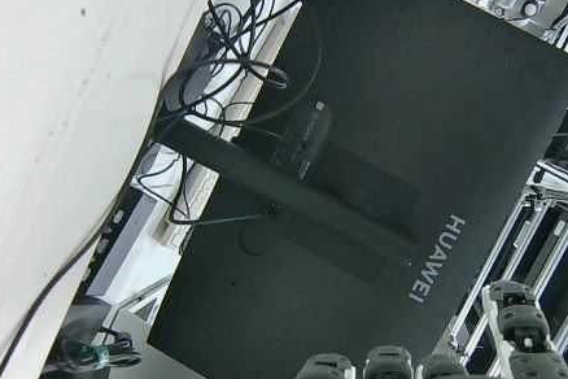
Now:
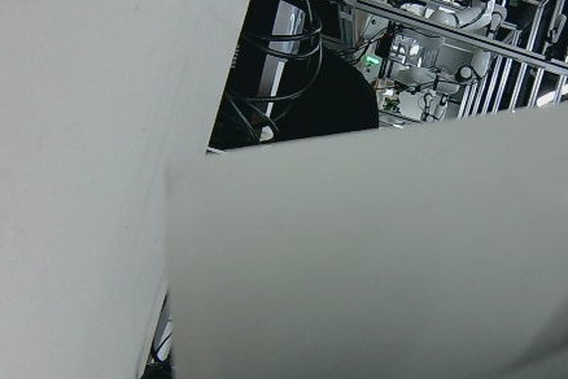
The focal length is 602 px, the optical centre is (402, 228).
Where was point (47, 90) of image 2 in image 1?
out of view
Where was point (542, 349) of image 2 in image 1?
out of view
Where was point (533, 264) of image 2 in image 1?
out of view
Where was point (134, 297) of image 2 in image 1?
out of view
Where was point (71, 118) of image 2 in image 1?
out of view
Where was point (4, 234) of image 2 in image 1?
out of view
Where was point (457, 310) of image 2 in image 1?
out of view
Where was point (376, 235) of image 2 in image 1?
out of view
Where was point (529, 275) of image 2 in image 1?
out of view
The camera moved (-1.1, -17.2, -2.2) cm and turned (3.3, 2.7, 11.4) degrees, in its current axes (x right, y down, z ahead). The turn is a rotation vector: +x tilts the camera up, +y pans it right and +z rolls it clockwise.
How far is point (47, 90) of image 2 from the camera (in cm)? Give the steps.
Same point in image 1: out of view, so can't triangulate
Depth by eye ≈ 25.0 cm
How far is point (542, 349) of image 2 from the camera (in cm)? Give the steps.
Same point in image 1: out of view, so can't triangulate
Depth by eye ≈ 11.5 cm
